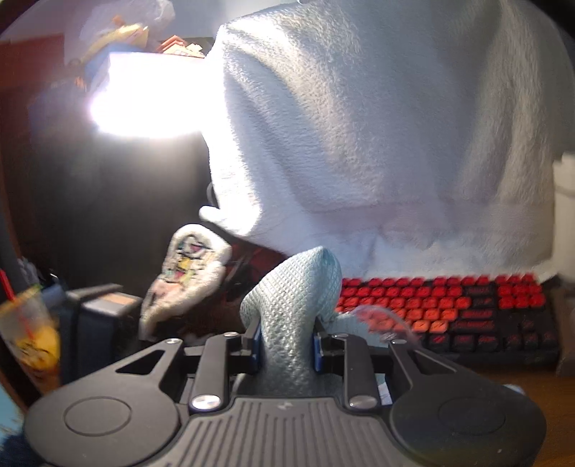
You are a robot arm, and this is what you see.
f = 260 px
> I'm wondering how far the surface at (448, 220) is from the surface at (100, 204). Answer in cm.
50.4
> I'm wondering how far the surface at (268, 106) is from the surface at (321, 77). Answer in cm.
8.2
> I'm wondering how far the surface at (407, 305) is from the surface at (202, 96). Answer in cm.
42.3
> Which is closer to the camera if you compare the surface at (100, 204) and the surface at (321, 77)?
surface at (321, 77)
